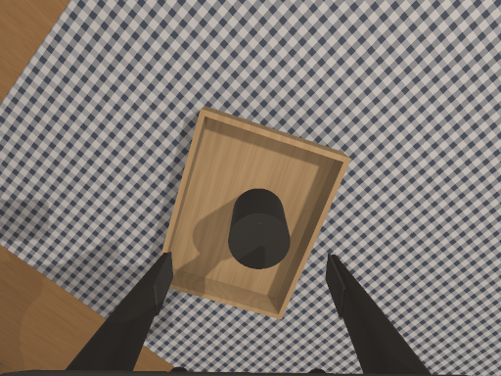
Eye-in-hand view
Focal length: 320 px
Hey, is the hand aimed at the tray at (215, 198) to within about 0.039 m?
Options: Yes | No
Yes
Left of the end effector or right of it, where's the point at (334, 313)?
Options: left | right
right
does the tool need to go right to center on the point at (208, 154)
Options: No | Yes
No
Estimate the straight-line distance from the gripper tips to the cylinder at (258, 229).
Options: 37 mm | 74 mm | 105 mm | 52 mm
52 mm
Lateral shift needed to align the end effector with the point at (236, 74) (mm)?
10 mm to the left
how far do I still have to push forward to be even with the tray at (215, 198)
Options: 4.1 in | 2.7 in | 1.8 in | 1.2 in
4.1 in
